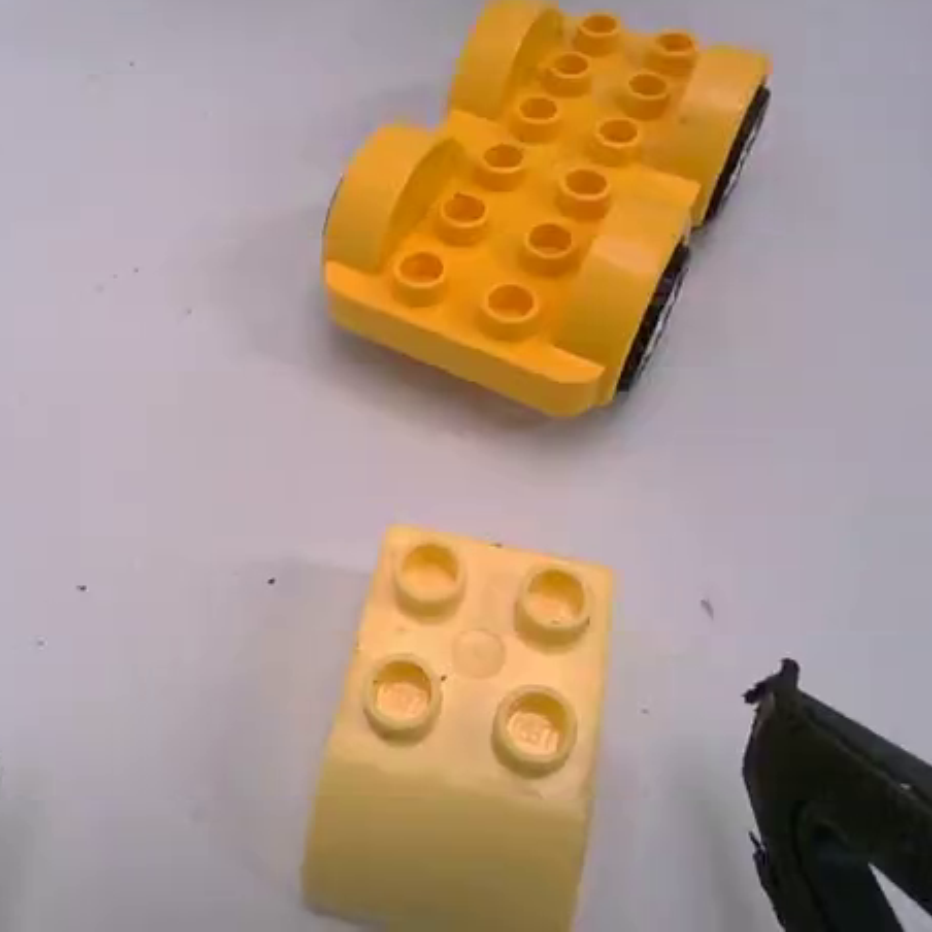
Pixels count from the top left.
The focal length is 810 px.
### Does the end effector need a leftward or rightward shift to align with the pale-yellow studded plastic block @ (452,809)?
Right

